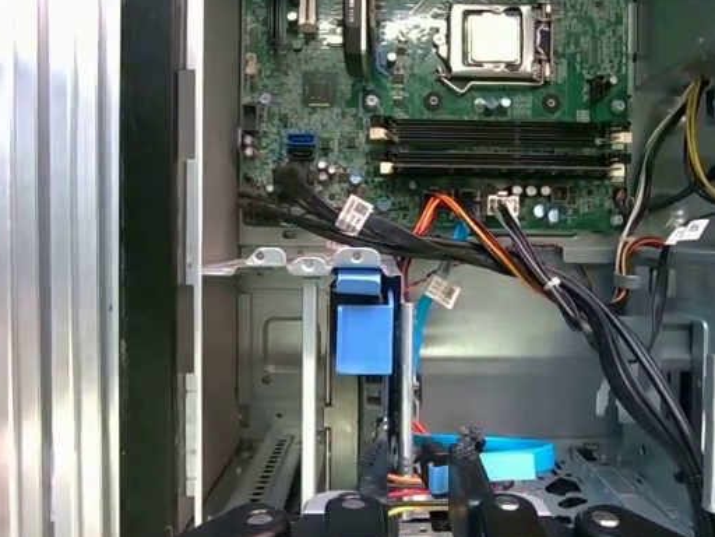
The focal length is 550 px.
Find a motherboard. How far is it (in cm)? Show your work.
Location: (437, 49)
Edges: (245, 70), (627, 70)
Size in the image = 627 - 245 = 382 px
Real size ≈ 24.2 cm
Depth = focal length · real size / size in the image = 550 · 24.2 / 382 = 34.8 cm
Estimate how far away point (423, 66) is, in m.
0.348
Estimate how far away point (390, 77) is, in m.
0.347
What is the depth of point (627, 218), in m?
0.349
